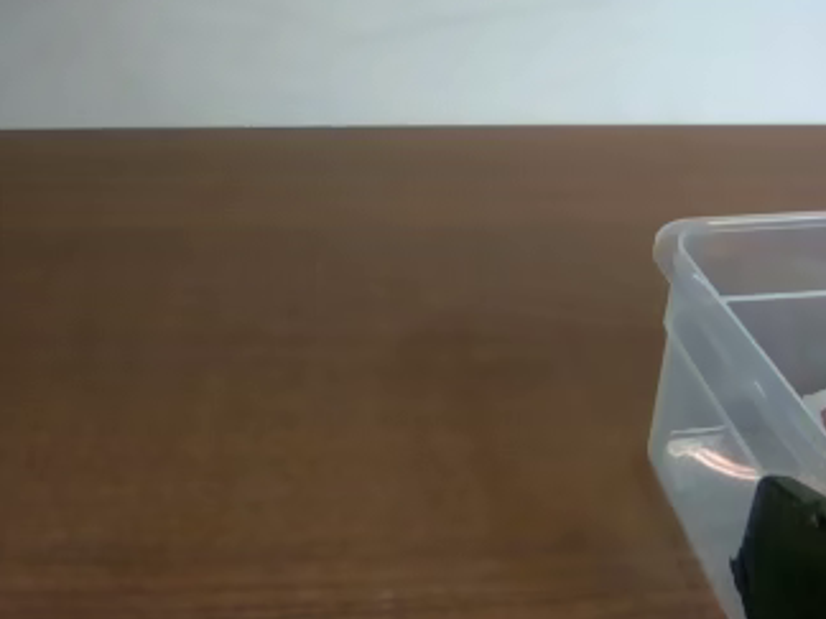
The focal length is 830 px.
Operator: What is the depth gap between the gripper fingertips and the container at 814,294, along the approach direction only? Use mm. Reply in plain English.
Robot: Ignoring sideways offset, the container at 814,294 is ahead of the fingertips along the gripper's pointing direction by 196 mm.
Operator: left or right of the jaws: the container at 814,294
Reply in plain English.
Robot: Aligning the TCP with the container at 814,294 requires a shift to the right.
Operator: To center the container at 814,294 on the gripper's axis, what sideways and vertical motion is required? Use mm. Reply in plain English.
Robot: The alignment correction needed for the container at 814,294 in the gripper frame is 174 mm to the right and 83 mm down.
